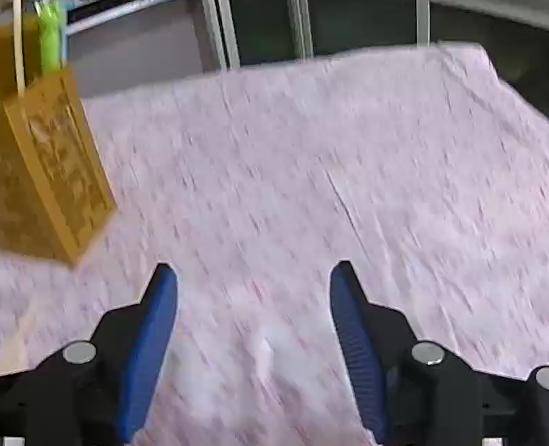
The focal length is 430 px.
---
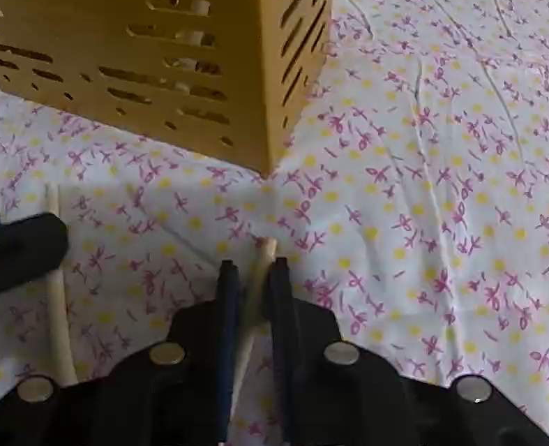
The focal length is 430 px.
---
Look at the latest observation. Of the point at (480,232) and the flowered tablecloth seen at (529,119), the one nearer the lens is the point at (480,232).
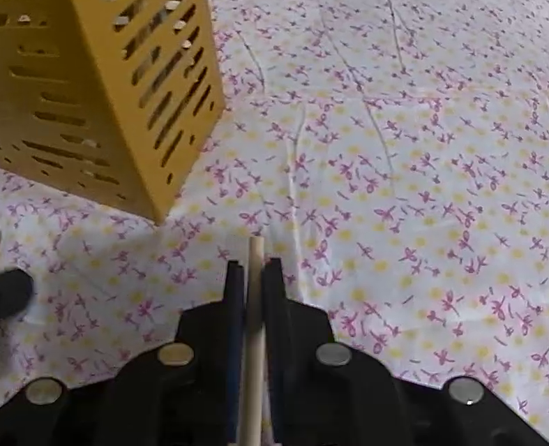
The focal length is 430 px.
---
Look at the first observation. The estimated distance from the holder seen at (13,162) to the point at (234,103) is 262 millimeters.
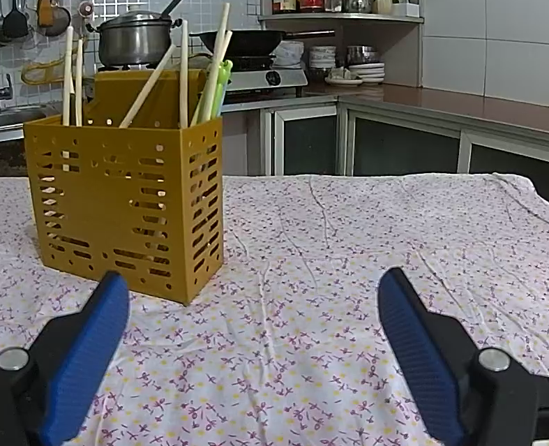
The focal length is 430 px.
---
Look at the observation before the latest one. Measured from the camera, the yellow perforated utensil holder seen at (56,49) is 108 millimeters away.
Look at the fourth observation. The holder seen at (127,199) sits 299 millimeters from the camera.
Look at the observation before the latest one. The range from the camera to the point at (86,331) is 151 millimeters.
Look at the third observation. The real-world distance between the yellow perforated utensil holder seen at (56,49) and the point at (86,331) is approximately 103 millimeters.
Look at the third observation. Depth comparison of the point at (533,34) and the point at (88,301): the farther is the point at (533,34).
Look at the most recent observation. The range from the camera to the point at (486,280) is 327 millimeters.
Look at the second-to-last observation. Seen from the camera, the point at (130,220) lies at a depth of 178 millimeters.
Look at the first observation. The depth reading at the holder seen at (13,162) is 233 millimeters.
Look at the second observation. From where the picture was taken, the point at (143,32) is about 112 millimeters away.
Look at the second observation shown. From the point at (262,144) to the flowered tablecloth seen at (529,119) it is 114 millimeters.
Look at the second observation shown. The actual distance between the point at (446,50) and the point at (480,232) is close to 91 millimeters.
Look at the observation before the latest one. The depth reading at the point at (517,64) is 210 millimeters.
